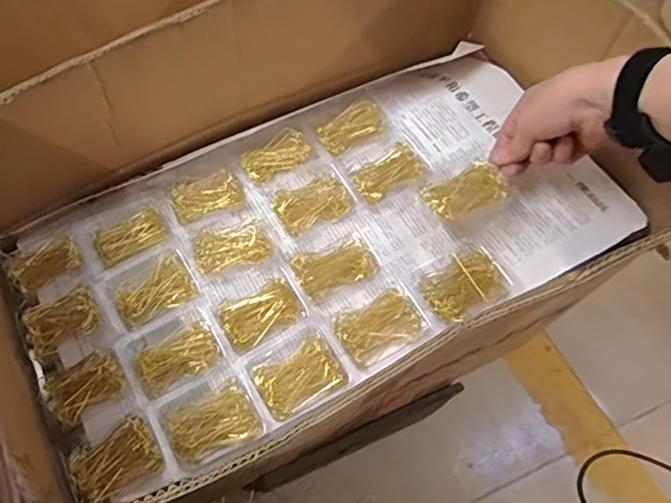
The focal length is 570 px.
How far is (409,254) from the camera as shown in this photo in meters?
0.570

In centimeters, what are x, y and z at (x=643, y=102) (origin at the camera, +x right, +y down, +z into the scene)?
(21.3, -10.5, 44.4)

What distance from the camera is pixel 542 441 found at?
3.519ft

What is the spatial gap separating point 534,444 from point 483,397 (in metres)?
0.115

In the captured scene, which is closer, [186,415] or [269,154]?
[186,415]

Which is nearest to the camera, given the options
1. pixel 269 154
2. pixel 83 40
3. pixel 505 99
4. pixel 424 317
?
pixel 424 317

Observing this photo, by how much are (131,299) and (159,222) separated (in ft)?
0.318

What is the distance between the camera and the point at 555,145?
0.526 m

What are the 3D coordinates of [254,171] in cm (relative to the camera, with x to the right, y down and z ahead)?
(-8.7, -8.4, 59.1)

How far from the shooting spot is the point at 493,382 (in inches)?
42.91

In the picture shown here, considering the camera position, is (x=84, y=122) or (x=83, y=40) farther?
(x=83, y=40)

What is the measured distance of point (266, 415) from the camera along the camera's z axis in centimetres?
47.8

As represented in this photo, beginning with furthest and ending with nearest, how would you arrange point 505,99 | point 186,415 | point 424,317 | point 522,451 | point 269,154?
point 522,451 > point 505,99 > point 269,154 > point 424,317 > point 186,415

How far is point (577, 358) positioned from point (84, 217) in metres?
0.990

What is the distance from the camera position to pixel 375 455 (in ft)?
3.306

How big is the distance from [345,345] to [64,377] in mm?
256

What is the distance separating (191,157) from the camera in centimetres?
59.8

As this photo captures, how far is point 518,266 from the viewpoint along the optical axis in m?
0.565

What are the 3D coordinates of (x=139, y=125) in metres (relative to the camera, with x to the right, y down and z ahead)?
(-0.205, -0.131, 0.566)

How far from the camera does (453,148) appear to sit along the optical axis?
62.6 centimetres

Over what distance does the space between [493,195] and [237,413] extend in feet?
1.008

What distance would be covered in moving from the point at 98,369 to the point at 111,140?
24.1 centimetres

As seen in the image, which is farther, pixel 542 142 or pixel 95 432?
pixel 542 142
